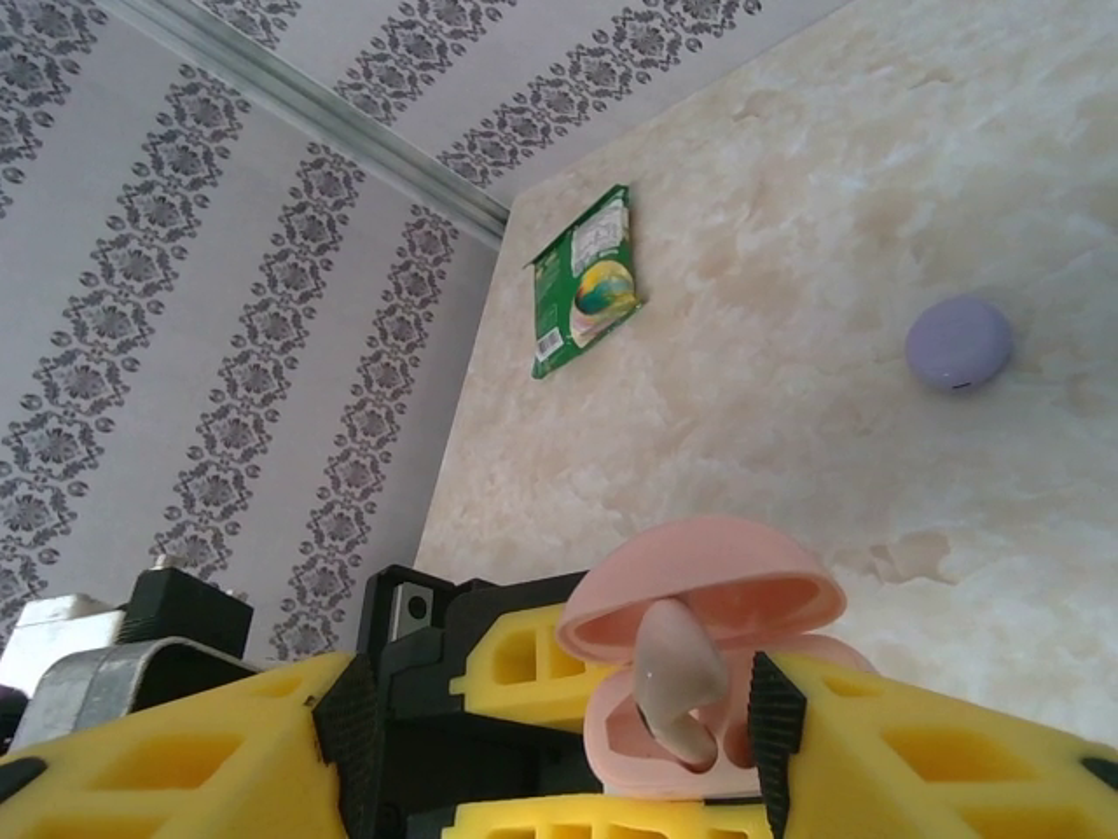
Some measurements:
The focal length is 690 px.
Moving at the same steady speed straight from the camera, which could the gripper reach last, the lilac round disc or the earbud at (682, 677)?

the lilac round disc

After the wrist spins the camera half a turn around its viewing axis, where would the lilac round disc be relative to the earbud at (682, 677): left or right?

left

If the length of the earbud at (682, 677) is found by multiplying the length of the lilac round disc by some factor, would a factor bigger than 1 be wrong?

yes

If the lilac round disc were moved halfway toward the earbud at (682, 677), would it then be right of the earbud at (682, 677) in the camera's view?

yes

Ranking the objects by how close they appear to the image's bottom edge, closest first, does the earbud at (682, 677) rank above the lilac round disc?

yes

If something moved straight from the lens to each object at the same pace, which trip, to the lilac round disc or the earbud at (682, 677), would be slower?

the lilac round disc

